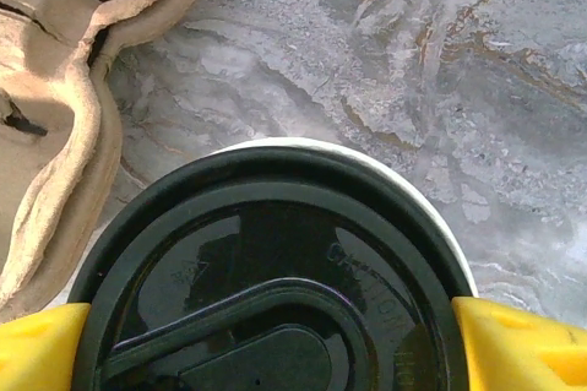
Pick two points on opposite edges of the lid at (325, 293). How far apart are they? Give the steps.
Real size: about 7.9 cm
Opposite edges: (71, 293), (469, 293)
Size in the image = 469 - 71 = 398 px
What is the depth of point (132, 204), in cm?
10.1
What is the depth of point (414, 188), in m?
0.202
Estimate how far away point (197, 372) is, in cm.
8.3
